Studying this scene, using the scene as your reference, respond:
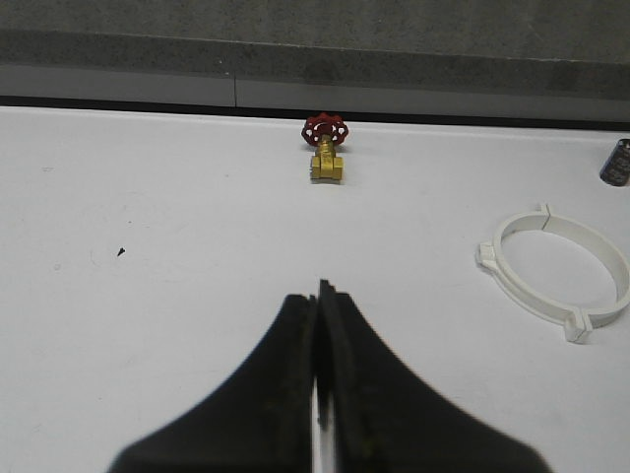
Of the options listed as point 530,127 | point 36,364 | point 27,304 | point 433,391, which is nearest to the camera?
point 433,391

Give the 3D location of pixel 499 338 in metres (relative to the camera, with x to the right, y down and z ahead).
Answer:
(0.146, 0.099, 0.387)

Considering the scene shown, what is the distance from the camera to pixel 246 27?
0.551 metres

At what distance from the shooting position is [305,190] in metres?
0.503

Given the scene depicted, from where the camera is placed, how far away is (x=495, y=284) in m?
0.429

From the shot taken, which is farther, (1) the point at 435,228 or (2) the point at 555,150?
(2) the point at 555,150

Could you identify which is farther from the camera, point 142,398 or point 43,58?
point 43,58

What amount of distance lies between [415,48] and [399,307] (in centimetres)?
30.1

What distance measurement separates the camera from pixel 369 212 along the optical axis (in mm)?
486

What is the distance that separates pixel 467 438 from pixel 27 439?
340 mm

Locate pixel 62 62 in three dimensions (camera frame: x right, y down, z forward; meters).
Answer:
(-0.283, -0.169, 0.543)

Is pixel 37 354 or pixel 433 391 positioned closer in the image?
pixel 433 391

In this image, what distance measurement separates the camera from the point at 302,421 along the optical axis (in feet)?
0.228

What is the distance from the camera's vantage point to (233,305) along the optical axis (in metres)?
0.393

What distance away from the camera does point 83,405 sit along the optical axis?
328 mm

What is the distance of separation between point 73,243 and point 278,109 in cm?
28.2

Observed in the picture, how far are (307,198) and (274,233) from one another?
6.0 cm

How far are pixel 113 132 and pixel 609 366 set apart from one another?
1.745 ft

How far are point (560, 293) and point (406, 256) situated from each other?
0.136m

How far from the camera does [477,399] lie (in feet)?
1.144

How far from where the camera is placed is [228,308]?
0.391m

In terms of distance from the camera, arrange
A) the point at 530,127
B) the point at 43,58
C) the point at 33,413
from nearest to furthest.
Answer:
the point at 33,413 → the point at 43,58 → the point at 530,127

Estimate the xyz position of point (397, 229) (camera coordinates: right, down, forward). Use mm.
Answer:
(79, 14, 471)
